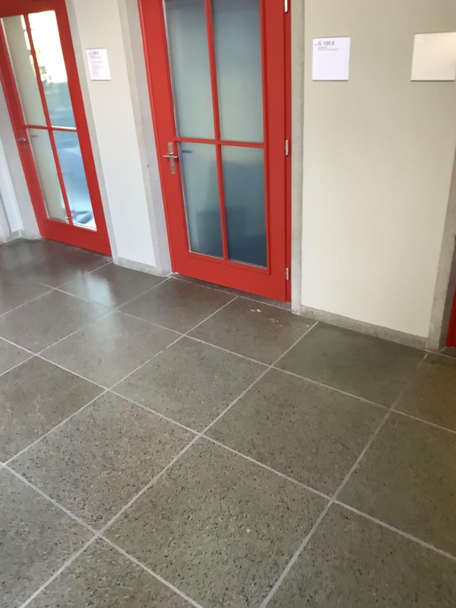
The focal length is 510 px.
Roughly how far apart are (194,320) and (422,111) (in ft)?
6.29

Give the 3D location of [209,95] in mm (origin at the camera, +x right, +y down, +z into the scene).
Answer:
(-173, -1797, 4398)

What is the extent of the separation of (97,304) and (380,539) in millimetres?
2633

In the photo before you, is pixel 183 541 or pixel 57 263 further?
pixel 57 263

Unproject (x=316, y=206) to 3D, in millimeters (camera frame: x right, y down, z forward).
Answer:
(539, -593, 3145)

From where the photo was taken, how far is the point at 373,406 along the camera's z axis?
2664 millimetres

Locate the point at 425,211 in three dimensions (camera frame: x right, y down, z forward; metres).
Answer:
(1.06, -0.49, 2.74)

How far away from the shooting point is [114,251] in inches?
178

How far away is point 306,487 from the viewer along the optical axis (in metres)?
2.24

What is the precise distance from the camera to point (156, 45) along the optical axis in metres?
3.36

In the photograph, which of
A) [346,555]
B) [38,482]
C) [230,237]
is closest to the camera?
[346,555]

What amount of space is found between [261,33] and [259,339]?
1836 millimetres

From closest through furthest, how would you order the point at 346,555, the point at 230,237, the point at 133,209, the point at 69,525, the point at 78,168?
the point at 346,555 < the point at 69,525 < the point at 230,237 < the point at 133,209 < the point at 78,168

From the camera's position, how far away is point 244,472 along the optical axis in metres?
2.33

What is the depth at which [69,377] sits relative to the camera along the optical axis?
305 cm

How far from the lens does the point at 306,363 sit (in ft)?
9.96

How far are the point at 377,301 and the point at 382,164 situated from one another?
0.85 metres

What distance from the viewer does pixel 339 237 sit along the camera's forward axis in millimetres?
3133

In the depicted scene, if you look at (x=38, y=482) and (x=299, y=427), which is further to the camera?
(x=299, y=427)

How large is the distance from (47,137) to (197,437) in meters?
3.22

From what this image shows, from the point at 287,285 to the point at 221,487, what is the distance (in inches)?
66.3

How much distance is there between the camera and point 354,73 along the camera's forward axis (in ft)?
8.76

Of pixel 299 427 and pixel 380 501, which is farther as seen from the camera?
pixel 299 427
